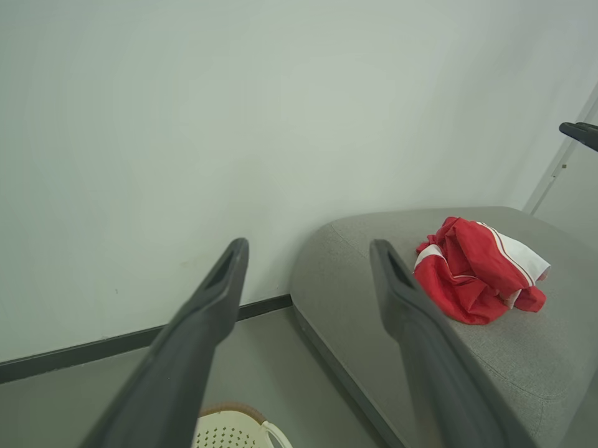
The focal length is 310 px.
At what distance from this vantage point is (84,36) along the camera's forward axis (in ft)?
1.211

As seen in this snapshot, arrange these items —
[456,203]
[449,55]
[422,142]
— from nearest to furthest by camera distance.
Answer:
[449,55] → [422,142] → [456,203]

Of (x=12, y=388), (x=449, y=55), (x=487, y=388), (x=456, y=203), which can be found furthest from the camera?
(x=456, y=203)

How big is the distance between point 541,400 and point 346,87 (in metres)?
0.619

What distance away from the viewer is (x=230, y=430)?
473 millimetres

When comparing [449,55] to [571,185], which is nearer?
[449,55]

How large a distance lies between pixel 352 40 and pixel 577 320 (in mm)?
691

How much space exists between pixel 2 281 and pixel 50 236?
0.105 meters

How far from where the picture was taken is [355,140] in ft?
2.281

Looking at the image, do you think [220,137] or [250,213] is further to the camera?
[250,213]

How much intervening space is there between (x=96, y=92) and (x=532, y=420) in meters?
0.741

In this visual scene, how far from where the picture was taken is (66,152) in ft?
1.381

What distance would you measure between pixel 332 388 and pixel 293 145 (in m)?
0.558

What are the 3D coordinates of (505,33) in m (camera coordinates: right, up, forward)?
(0.540, 0.502, 0.761)

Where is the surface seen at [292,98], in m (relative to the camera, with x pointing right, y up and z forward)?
(-0.011, 0.229, 0.559)

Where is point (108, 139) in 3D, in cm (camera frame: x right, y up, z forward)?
(-27.4, 12.2, 44.1)

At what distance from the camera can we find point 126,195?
494 mm

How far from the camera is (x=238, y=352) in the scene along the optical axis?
70.7 cm

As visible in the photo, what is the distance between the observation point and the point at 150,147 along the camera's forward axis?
1.566 ft

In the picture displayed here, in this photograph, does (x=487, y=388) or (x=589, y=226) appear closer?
(x=487, y=388)

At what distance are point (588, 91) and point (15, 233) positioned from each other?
79.12 inches

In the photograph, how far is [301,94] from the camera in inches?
22.23

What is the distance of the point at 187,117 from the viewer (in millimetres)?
484
